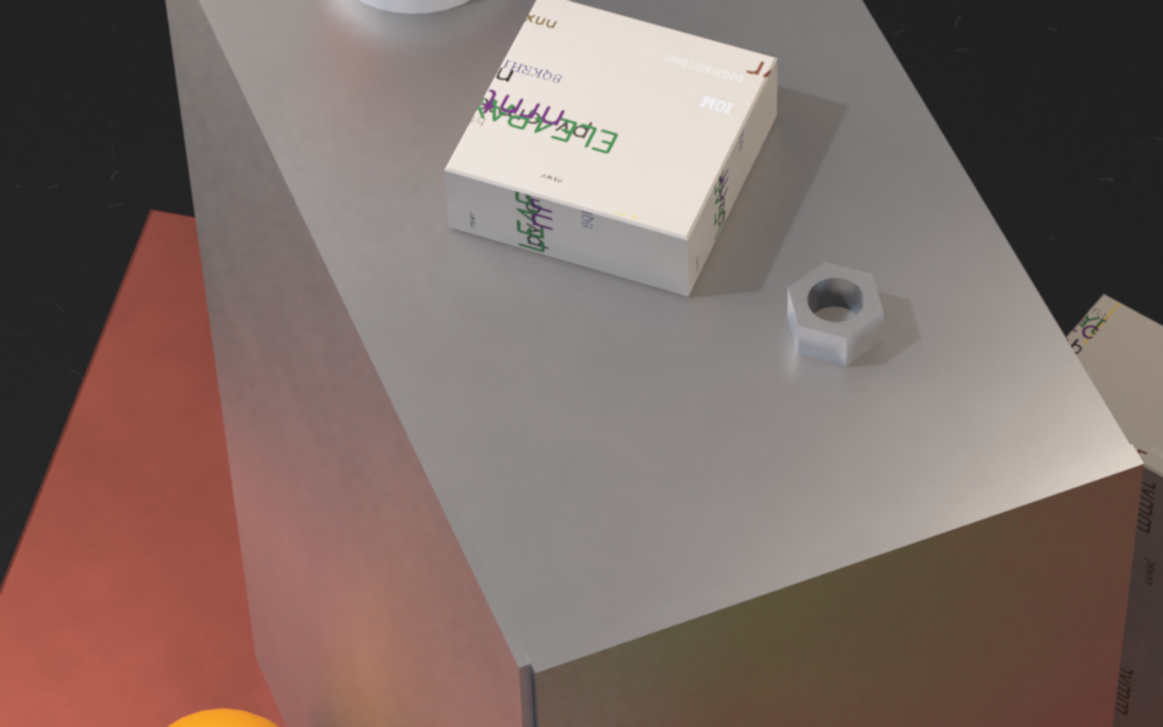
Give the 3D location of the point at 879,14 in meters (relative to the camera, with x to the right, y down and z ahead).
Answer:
(0.194, -0.226, 3.006)

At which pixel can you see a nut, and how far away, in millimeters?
[835,293], 1377 millimeters

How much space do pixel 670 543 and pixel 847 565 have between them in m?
0.05

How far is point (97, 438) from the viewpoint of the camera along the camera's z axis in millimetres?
1896

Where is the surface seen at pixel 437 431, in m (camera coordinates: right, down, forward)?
(-0.042, 0.020, 1.356)

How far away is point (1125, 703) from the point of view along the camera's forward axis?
5.674 feet

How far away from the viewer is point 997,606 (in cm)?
137.0

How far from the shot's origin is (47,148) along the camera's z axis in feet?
9.68

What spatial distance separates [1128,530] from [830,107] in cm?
16.7

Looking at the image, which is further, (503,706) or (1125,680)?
(1125,680)

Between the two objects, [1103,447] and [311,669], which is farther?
[311,669]

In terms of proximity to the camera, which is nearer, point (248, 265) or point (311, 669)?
point (248, 265)

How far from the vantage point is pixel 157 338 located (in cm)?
192.8

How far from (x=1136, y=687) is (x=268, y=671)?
339mm

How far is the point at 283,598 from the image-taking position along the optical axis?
5.581 ft

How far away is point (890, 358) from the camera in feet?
4.49

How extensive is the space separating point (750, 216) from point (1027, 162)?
1541mm

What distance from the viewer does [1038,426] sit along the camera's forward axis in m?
1.35
